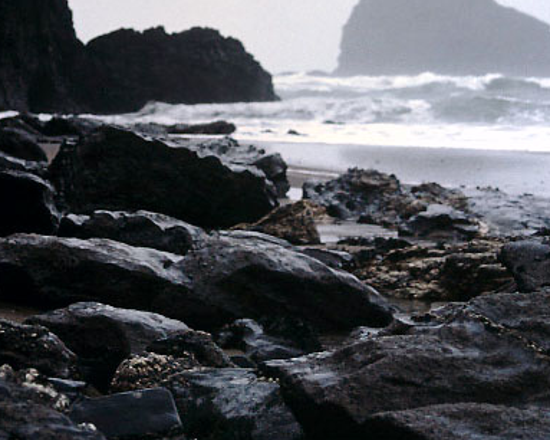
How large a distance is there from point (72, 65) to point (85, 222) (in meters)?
36.2

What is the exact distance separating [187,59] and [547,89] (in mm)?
21807

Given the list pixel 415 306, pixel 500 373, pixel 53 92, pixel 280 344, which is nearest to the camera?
pixel 500 373

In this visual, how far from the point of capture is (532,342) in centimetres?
213

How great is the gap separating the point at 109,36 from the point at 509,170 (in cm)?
3844

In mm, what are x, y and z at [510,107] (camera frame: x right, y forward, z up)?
(7294, 24387, 3500)

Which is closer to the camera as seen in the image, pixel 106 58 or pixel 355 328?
pixel 355 328

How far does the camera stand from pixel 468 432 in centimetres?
173

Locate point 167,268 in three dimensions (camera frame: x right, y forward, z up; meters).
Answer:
(-0.46, 3.37, -0.20)

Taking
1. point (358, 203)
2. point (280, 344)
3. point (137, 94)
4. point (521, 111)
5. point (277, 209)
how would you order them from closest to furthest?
point (280, 344) → point (277, 209) → point (358, 203) → point (521, 111) → point (137, 94)

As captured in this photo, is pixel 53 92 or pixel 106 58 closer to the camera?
pixel 53 92

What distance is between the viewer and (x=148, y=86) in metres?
45.1

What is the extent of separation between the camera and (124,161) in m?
6.15

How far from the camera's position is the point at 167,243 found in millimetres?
4150

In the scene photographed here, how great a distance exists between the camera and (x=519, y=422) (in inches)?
70.0

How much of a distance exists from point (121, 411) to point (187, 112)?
3302cm

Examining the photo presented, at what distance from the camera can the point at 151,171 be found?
20.1 ft

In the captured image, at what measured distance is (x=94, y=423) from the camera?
6.05 feet

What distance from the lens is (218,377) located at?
2.24 metres

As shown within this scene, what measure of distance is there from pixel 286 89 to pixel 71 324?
6219 cm

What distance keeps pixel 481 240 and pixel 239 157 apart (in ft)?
13.8

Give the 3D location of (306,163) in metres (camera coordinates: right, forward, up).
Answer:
(0.54, 13.42, 0.97)

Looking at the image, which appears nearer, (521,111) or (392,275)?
(392,275)
